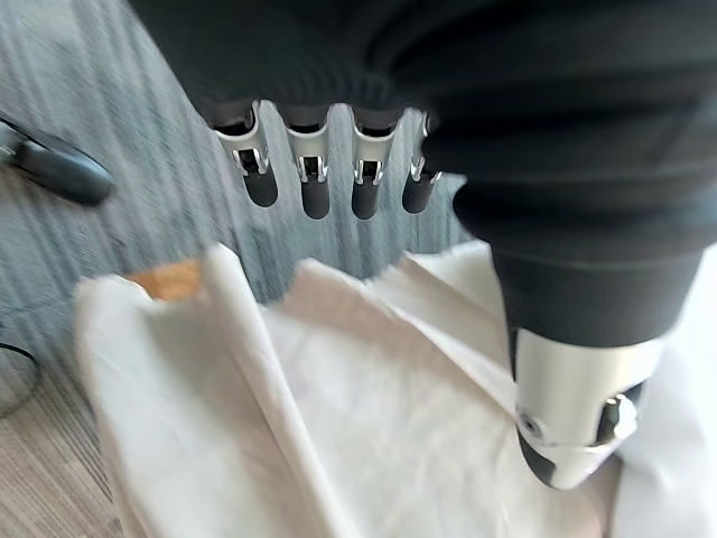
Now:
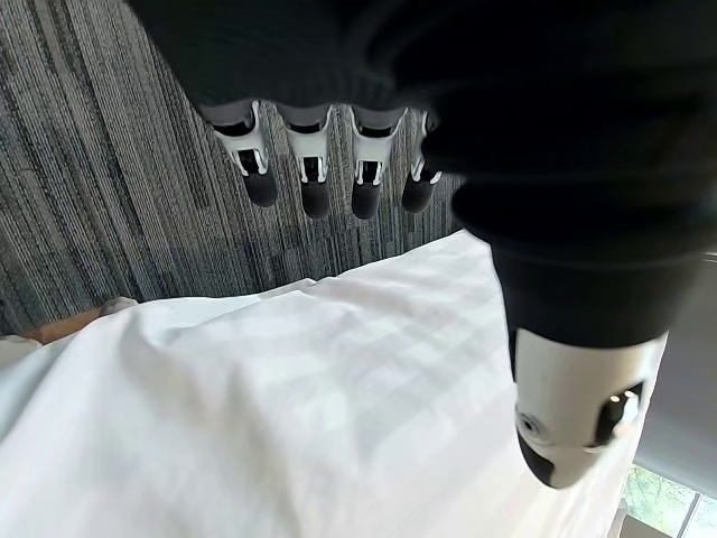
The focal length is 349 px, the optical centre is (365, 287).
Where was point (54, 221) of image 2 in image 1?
[169, 170]
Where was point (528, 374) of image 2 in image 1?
on the gripper
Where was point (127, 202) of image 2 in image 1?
hidden
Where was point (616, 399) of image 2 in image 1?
on the gripper
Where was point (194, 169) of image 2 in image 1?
hidden
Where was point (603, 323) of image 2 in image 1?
on the gripper
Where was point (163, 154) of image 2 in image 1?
hidden
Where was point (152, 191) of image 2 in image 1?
hidden
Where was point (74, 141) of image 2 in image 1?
hidden
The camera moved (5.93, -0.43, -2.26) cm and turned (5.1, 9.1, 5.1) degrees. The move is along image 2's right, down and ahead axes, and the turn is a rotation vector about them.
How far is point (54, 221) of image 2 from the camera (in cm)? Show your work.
Match in image 1: (169, 170)
Lens distortion: small
Without the rotation = (169, 170) rotated by (-5.1, -9.1, -5.1) degrees = (85, 214)
Shift in x = 85 - 54 = 31 px
Pixels from centre = 85 - 365 = -280 px
Depth = (focal length × move right - pixels from centre × move ahead) / shift = (349 × 5.93 - (-280) × (-2.26)) / 31 = (2069.57 - 632.8) / 31 = 1436.77 / 31 = 46.3 cm
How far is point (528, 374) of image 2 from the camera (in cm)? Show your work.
Match in image 1: it moves with the camera, so can't triangulate
Depth ≈ 7.0 cm
